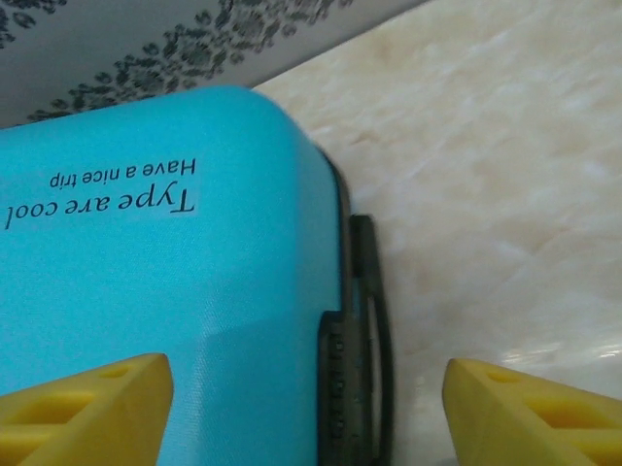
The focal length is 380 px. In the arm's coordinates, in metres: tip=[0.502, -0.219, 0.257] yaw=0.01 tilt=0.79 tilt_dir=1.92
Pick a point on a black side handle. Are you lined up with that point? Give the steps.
Black side handle: pixel (386, 345)
Spot straight below the gripper: (394, 355)
Offset right in the picture: about -0.005 m
Offset up in the picture: about 0.007 m
Picture right, in the arm's axes = (cos(yaw), sin(yaw)) = (cos(0.01), sin(0.01)) = (1.000, 0.010)
Picture up, in the arm's axes = (-sin(yaw), cos(yaw)) = (-0.010, 1.000)
Move = offset right * picture right + offset up * picture up = -0.005 * (1.000, 0.010) + 0.007 * (-0.010, 1.000) = (-0.005, 0.007) m
Target = tip + move = (0.502, -0.219) + (-0.005, 0.007) = (0.497, -0.212) m
Distance to move = sqrt((-0.005)^2 + 0.007^2) = 0.009 m
Lined up (within 0.02 m)? 0.009 < 0.02, so yes
